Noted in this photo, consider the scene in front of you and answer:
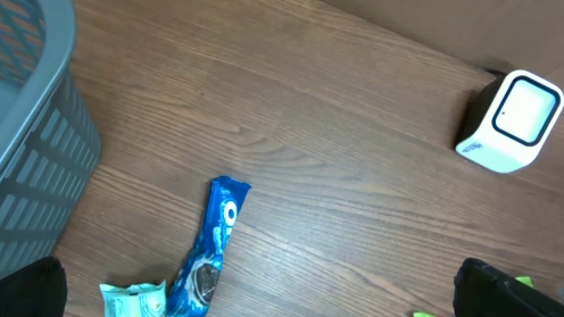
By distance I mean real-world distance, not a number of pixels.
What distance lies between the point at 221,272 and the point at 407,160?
12.24 inches

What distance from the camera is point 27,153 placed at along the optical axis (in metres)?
0.253

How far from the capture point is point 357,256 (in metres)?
0.505

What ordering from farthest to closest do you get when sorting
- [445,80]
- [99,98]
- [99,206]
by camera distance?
1. [445,80]
2. [99,98]
3. [99,206]

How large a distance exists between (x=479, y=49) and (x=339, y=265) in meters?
0.406

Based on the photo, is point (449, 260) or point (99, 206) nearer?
point (99, 206)

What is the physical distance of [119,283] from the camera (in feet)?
1.432

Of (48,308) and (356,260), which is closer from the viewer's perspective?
(48,308)

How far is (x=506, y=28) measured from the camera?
0.546 m

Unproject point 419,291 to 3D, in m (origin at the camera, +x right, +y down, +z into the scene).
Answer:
(0.182, 0.178, 0.510)

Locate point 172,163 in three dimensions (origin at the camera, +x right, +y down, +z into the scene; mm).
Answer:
(-148, 6, 486)

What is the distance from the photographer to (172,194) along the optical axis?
0.476 metres

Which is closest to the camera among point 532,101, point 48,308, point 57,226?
point 48,308

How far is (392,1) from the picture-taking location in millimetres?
571

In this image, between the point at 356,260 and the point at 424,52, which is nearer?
the point at 356,260

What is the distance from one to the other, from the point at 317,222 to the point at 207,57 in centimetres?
28.5

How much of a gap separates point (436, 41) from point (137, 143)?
1.623 ft

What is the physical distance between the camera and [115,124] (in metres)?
0.484

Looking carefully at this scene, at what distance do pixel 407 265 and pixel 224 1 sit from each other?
1.548 feet

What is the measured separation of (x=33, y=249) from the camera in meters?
0.340

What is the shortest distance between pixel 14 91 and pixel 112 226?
0.728ft

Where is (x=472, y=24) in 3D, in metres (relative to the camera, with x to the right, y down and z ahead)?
(0.281, -0.199, 0.560)

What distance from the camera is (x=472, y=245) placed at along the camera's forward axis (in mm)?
544
